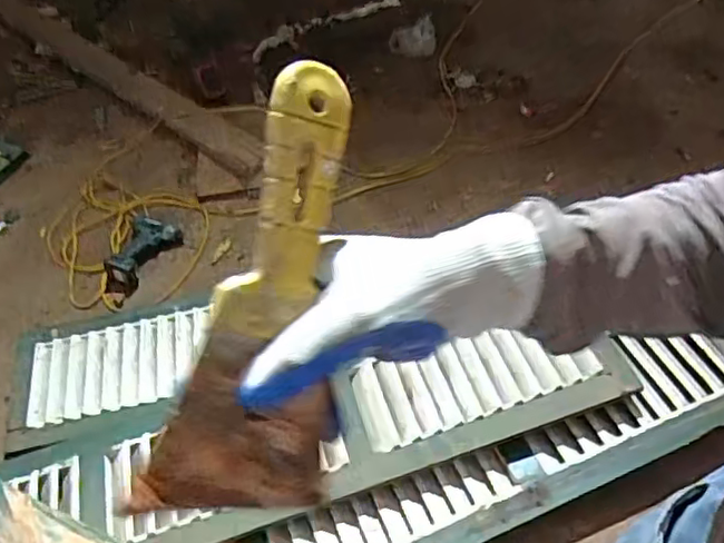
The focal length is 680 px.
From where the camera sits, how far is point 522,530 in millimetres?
1261

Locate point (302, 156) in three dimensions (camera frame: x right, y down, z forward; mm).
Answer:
(-26, -50, 295)

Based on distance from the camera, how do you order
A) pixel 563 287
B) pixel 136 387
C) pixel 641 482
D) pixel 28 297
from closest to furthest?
pixel 563 287, pixel 641 482, pixel 136 387, pixel 28 297

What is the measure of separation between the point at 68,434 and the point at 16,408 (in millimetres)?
155

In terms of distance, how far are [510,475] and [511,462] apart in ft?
0.080

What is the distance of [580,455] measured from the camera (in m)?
1.290

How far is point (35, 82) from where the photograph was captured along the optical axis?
232.1 cm

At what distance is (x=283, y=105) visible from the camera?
28.8 centimetres

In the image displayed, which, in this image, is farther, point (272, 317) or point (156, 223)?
point (156, 223)

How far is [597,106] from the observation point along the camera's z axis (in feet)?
6.287

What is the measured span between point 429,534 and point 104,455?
680mm

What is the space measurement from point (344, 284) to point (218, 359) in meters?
0.063

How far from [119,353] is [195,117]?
71.3 centimetres

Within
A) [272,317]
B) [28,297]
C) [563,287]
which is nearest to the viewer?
[272,317]

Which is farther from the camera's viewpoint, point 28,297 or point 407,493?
point 28,297

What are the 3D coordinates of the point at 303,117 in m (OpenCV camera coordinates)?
(-0.025, -0.066, 0.294)

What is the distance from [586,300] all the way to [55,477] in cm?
131.7

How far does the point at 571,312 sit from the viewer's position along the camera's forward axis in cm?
35.3

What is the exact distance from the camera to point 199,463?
0.294 metres

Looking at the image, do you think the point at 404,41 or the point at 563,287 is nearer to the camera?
the point at 563,287

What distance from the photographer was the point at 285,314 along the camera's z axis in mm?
302

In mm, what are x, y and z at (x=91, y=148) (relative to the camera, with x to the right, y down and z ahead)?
(-797, -363, 2015)

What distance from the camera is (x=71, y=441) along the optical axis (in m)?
1.438
